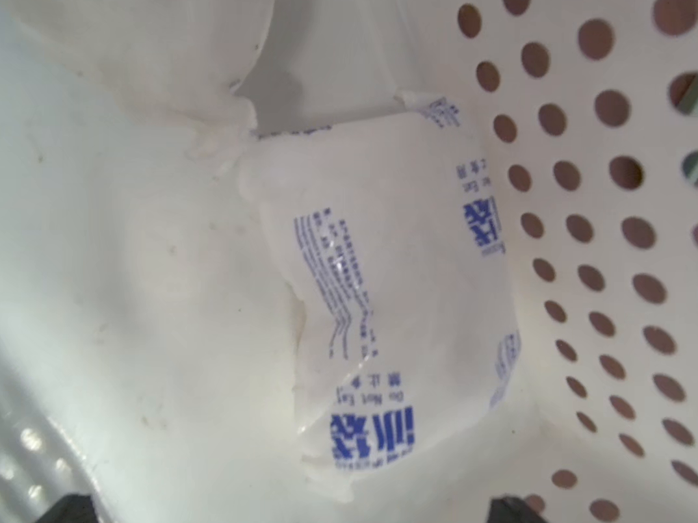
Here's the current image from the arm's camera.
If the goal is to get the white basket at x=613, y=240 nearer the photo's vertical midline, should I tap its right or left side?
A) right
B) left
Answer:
A
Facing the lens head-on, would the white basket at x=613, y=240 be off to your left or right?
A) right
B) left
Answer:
B
